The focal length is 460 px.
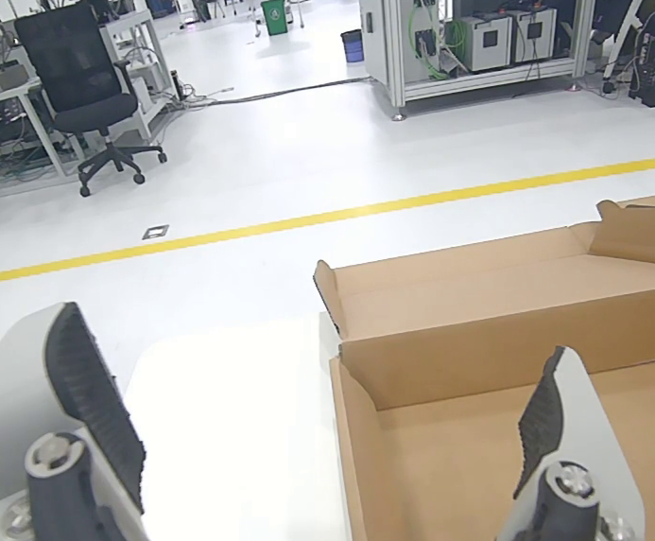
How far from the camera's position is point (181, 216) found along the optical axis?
2.487 metres

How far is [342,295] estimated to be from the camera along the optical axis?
560 mm

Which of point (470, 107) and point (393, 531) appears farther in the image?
point (470, 107)

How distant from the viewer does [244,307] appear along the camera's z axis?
174.9 centimetres

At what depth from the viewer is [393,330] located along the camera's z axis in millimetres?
355

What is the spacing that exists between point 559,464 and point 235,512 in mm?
293

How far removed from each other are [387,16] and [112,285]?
2232 mm

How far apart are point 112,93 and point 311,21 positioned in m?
3.605

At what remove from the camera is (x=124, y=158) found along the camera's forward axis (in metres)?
3.067

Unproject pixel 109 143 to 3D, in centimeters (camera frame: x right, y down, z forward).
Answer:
(-146.8, -85.5, 307.6)

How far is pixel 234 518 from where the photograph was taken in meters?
0.308

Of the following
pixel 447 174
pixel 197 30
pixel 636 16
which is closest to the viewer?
pixel 447 174

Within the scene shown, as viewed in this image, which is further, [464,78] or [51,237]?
[464,78]

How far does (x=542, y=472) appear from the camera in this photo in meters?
0.083

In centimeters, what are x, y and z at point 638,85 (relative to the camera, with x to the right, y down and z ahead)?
(184.4, -109.7, 277.5)

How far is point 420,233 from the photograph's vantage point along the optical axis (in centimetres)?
196.1

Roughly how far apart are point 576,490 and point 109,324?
1959 millimetres

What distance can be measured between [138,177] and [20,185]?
1.126 m

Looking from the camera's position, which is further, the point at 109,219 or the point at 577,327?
the point at 109,219

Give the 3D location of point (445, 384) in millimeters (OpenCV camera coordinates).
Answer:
(95, 91, 358)

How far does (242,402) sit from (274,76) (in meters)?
4.508

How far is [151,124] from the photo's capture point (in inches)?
151.44

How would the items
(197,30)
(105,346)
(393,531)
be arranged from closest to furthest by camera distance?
(393,531)
(105,346)
(197,30)
